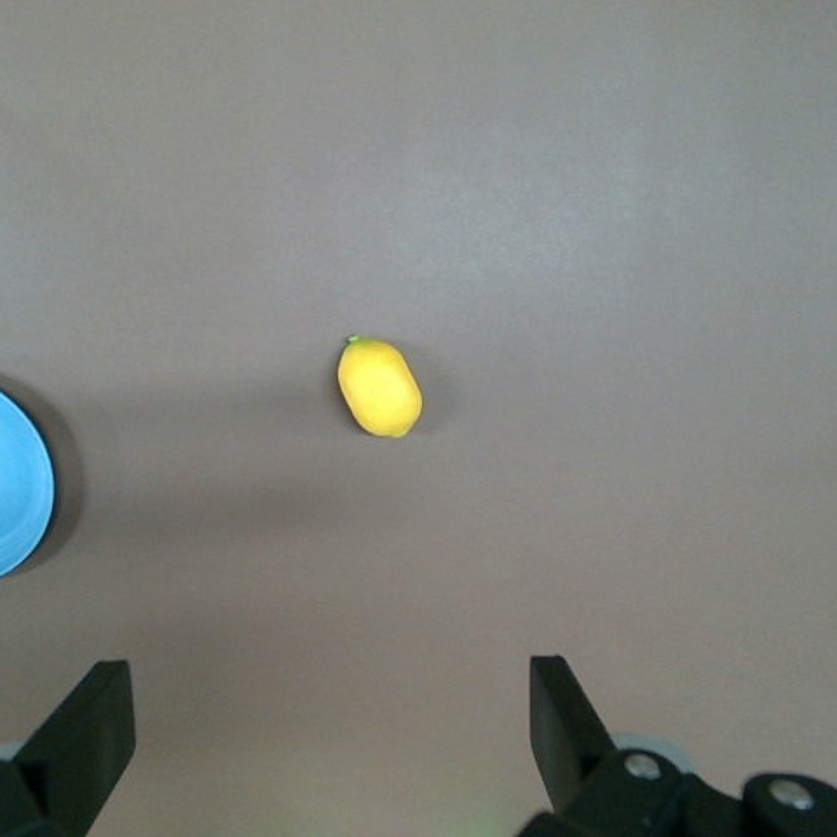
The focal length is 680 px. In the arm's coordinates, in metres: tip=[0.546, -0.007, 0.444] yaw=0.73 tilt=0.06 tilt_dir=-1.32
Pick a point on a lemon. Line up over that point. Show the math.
Lemon: at (379, 389)
Going straight down, the gripper lands at: (371, 415)
Error right in the picture ≈ 0.006 m
Error up in the picture ≈ 0.022 m
Picture right, in the arm's axes = (cos(yaw), sin(yaw)) = (cos(0.73), sin(0.73)) = (0.745, 0.667)
Picture up, in the arm's axes = (-sin(yaw), cos(yaw)) = (-0.667, 0.745)
Move = error right · picture right + error up · picture up = 0.006 · (0.745, 0.667) + 0.022 · (-0.667, 0.745) = (-0.010, 0.020) m
New position = tip + move = (0.546, -0.007) + (-0.010, 0.020) = (0.536, 0.013) m
Length of the move = √((-0.010)² + 0.020²) = 0.022 m
Already lined up (within 0.02 m)? 0.022 ≥ 0.02, so no
